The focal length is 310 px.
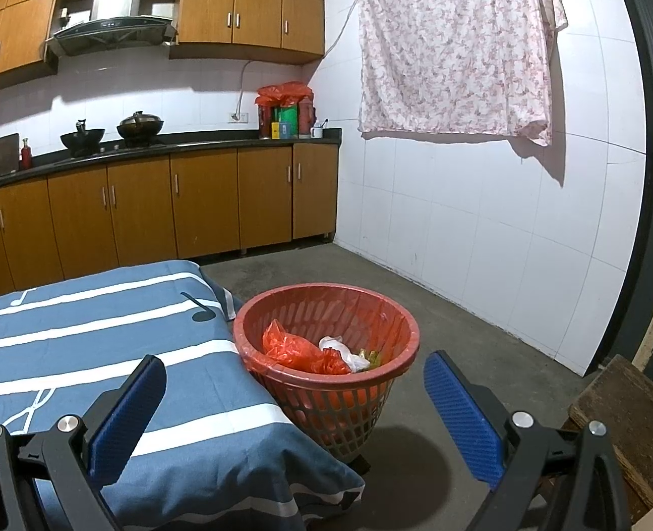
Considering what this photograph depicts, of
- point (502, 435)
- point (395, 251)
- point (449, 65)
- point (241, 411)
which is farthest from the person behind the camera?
point (395, 251)

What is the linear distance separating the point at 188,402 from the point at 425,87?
1662 mm

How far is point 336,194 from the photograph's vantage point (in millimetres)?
2244

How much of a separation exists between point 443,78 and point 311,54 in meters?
1.20

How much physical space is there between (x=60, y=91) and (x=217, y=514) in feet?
8.17

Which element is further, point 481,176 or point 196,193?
point 196,193

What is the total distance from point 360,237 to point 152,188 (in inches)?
54.39

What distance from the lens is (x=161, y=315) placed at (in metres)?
0.44

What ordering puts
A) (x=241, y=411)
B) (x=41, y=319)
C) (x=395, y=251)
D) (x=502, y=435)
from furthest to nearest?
(x=395, y=251), (x=41, y=319), (x=241, y=411), (x=502, y=435)

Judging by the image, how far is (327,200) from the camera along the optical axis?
2.22 metres

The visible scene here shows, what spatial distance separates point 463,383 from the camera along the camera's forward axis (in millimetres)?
89

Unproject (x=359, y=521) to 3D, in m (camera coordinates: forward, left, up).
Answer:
(0.545, -0.096, -0.598)

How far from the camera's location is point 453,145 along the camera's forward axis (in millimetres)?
1363

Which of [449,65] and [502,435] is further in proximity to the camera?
[449,65]

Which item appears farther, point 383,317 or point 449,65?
point 449,65

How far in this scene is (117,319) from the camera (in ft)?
1.35

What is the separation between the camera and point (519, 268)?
120.6 centimetres

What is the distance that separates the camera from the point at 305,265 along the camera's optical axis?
197.3 centimetres

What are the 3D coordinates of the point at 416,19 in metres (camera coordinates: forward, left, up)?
(1.238, -0.525, 1.318)

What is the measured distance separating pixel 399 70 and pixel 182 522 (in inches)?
76.02

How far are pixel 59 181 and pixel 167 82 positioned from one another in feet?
3.60

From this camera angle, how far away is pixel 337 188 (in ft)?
7.32

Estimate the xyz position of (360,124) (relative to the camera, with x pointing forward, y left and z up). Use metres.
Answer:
(1.830, -0.232, 0.889)
